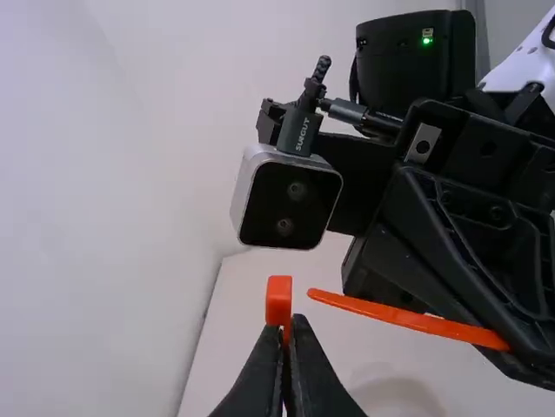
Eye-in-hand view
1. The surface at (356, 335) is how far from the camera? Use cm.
It's roughly 58.9 cm from the lens.
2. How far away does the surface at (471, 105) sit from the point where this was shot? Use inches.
It's roughly 8.0 in from the lens.
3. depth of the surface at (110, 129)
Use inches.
Looks like 28.0 in.
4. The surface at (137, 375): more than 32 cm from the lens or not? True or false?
true
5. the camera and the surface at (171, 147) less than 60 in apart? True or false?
true
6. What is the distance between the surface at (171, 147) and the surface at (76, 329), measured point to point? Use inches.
Approximately 20.9 in.
